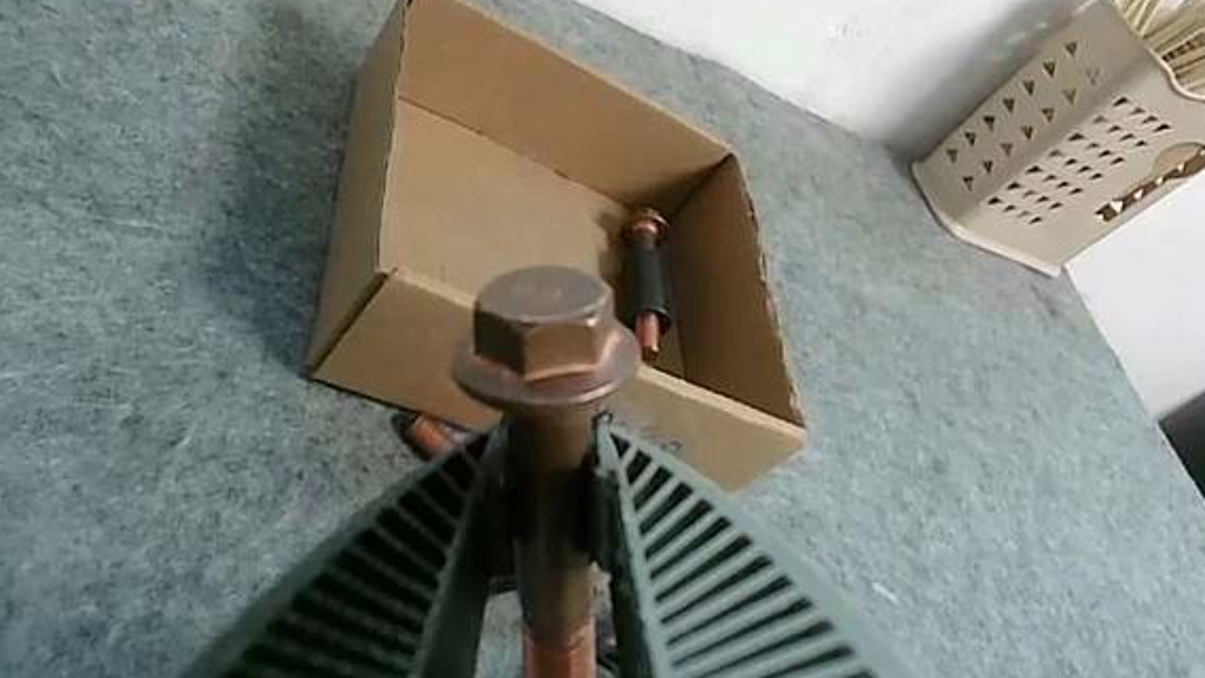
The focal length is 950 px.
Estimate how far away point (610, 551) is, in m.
0.110
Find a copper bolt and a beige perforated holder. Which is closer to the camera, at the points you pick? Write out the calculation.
Copper bolt: at (547, 441), depth ≈ 11.7 cm
Beige perforated holder: at (1093, 121), depth ≈ 57.4 cm
Comparison: 11.7 < 57.4
Closer: copper bolt
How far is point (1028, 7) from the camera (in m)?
0.596
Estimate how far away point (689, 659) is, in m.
0.087
